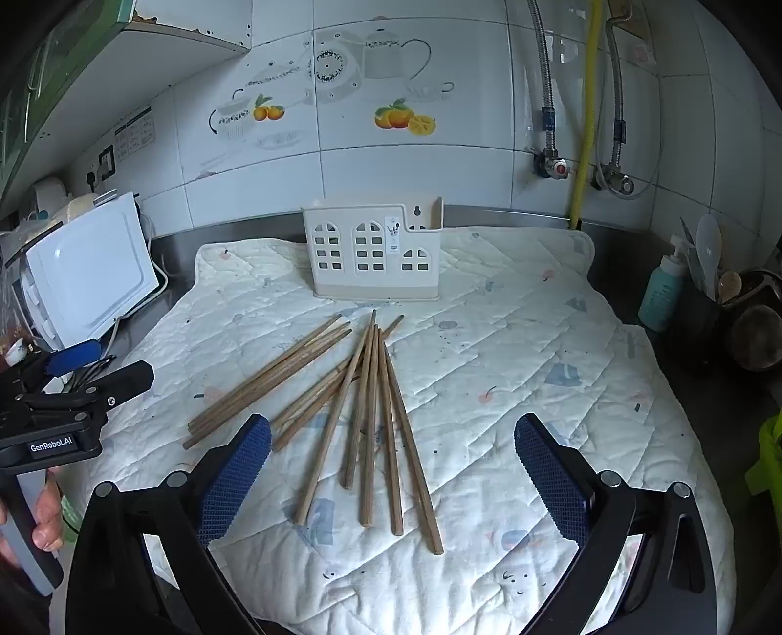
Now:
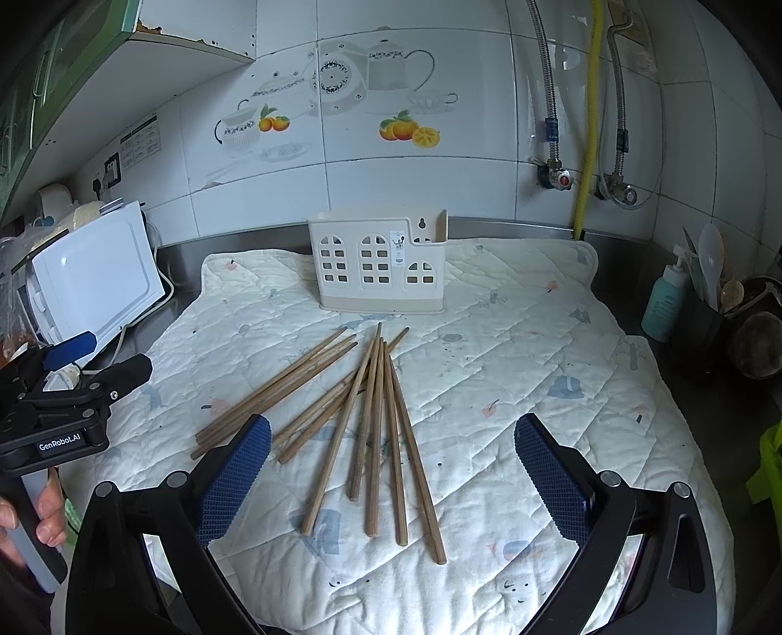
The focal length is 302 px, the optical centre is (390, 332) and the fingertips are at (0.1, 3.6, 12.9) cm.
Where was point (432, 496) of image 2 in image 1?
[428, 484]
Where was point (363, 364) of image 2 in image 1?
[358, 351]
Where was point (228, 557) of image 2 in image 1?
[219, 548]
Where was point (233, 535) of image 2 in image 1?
[231, 532]
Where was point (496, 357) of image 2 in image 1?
[492, 344]
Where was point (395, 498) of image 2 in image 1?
[390, 487]
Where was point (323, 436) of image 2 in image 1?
[317, 423]
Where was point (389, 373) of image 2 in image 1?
[384, 361]
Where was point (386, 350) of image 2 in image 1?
[381, 338]
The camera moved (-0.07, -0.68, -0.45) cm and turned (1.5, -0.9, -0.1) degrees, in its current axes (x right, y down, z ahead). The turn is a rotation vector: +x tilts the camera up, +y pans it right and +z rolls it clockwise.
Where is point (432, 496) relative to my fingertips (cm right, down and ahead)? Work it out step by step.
Match in image 1: (428, 484)
Lens distortion: too large to triangulate
Depth ≈ 20.7 cm
Right of the camera ≈ 3.3 cm
Down from the camera ≈ 12.7 cm
Offset = (right, down, depth) - fingertips = (3.3, 12.7, 20.7) - (0.1, 3.6, 12.9) = (3.2, 9.1, 7.8) cm
Between the fingers? no
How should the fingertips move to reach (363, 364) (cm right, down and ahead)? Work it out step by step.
Match in image 1: (358, 351)
Lens distortion: small
Corrected for the turn = (358, 351) rotated by (-1.5, 0.9, 0.1) degrees = (363, 359)
Disparity in y = 359 - 364 = -5 px, too small to triangulate
Depth ≈ 33.1 cm
Right of the camera = (x - centre x) · depth / focal length = (363 - 390) · 33.1 / 302 = -3.0 cm
Down from the camera = (y - centre y) · depth / focal length = (364 - 332) · 33.1 / 302 = 3.5 cm
Offset = (right, down, depth) - fingertips = (-3.0, 3.5, 33.1) - (0.1, 3.6, 12.9) = (-3.1, -0.1, 20.2) cm
Between the fingers? no
